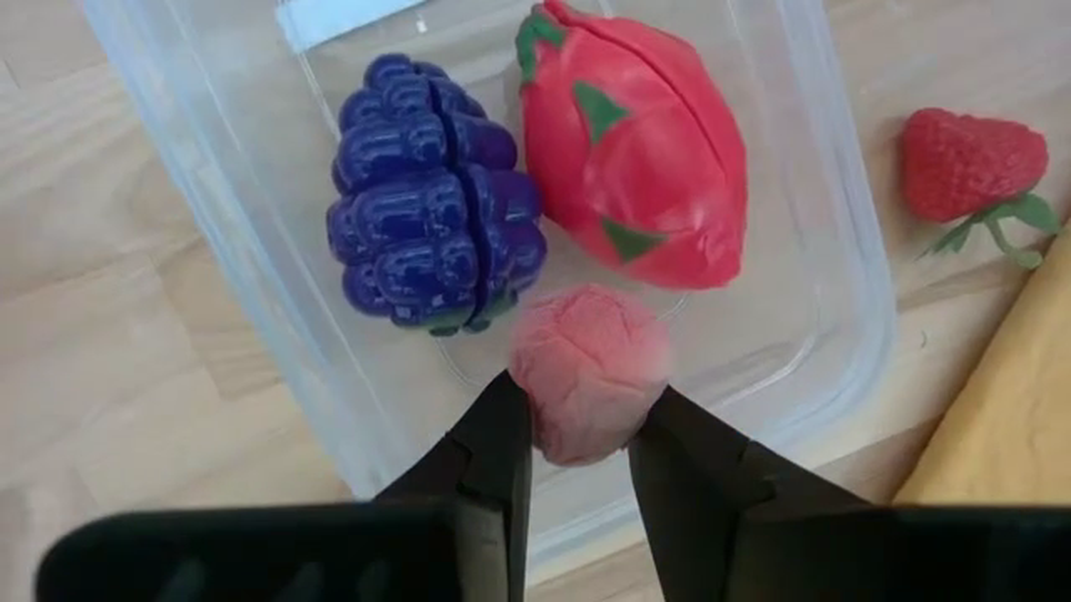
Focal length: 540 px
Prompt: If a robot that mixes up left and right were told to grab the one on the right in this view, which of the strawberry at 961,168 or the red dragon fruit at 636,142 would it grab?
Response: the red dragon fruit

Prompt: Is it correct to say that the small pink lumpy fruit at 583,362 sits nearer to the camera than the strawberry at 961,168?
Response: yes

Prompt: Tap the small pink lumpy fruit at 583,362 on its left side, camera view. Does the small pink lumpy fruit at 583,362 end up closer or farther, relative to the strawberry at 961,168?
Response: closer

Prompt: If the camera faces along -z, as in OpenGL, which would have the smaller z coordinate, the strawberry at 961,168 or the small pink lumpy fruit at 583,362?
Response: the strawberry

